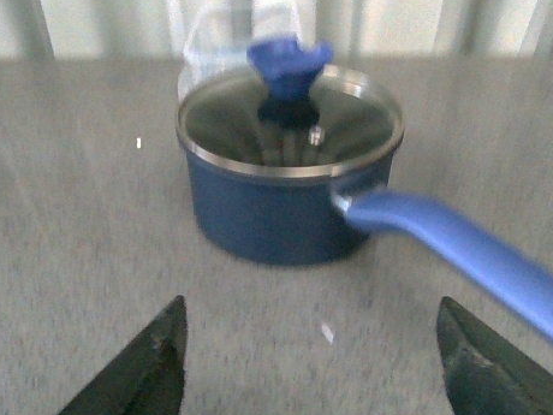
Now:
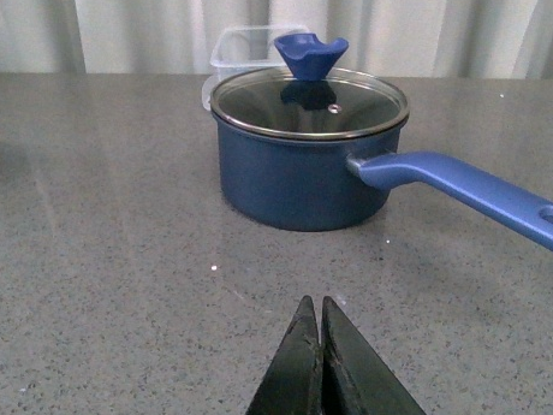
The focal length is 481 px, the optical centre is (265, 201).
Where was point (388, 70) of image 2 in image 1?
[384, 46]
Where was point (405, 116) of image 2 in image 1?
[399, 138]
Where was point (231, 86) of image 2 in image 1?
[201, 100]
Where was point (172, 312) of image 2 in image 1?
hidden
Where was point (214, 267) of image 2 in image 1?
hidden
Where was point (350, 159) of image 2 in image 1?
[334, 198]
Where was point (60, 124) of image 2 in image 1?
[22, 126]
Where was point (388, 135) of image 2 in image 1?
[378, 165]
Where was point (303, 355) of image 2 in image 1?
on the gripper
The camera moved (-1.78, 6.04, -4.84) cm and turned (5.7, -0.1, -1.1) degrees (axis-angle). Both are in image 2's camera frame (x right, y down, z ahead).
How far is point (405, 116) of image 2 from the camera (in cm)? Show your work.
Same point in image 1: (399, 138)
Lens distortion: small
Without the rotation = (399, 138) rotated by (-5.7, 0.1, 1.1) degrees = (400, 189)
Disparity in y = 189 − 116 = 73 px
Pixels from centre = 189 − 201 = -12 px
Depth = (focal length × move down − pixels from centre × move ahead) / disparity = (481 × 6.04 − (-12) × (-4.84)) / 73 = (2905.24 − 58.08) / 73 = 2847.16 / 73 = 39.0 cm
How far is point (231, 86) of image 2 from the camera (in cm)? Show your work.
Same point in image 1: (201, 100)
Lens distortion: small
Without the rotation = (201, 100) rotated by (-5.7, 0.1, 1.1) degrees = (204, 148)
Disparity in y = 148 − 86 = 62 px
Pixels from centre = 148 − 201 = -53 px
Depth = (focal length × move down − pixels from centre × move ahead) / disparity = (481 × 6.04 − (-53) × (-4.84)) / 62 = (2905.24 − 256.52) / 62 = 2648.72 / 62 = 42.7 cm
